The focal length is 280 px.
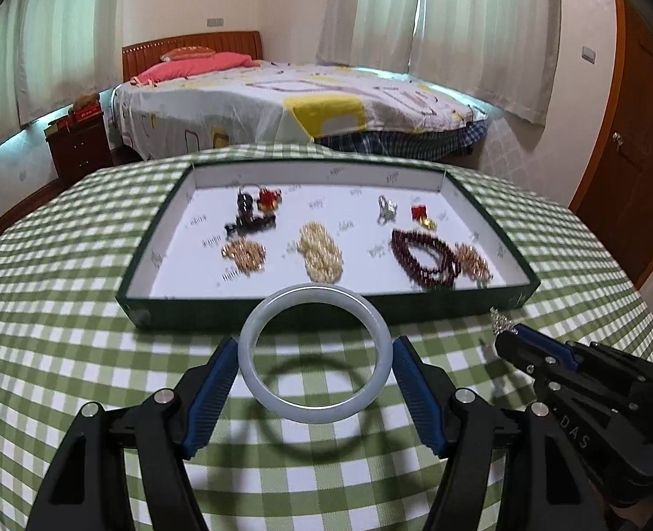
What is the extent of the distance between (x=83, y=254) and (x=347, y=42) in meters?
2.072

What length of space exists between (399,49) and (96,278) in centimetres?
189.7

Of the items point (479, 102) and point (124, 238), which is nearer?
point (124, 238)

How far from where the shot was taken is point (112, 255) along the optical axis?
210mm

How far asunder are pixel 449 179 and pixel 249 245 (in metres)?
0.266

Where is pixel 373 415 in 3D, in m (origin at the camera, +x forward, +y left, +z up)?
(0.140, -0.027, -0.086)

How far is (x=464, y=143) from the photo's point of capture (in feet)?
3.906

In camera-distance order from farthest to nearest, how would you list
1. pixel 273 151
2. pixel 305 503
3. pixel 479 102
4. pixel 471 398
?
pixel 479 102 > pixel 273 151 > pixel 305 503 > pixel 471 398

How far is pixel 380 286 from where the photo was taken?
21.4cm

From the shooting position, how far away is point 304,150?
0.435 meters

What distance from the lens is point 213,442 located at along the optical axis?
11.8 centimetres

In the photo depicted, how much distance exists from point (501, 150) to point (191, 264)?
5.735 ft

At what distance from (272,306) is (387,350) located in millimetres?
57

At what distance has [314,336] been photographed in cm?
17.7

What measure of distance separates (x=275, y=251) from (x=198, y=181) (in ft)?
0.517

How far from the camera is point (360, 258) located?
0.772ft

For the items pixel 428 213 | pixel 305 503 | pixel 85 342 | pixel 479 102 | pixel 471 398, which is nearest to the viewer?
pixel 471 398

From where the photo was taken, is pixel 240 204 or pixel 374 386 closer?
pixel 374 386

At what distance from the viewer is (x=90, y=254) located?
0.682 ft

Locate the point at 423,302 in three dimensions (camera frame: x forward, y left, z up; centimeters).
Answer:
(17.3, -6.4, -2.4)

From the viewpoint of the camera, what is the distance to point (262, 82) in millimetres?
665

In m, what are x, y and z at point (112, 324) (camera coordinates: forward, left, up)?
(0.159, 0.162, -0.044)
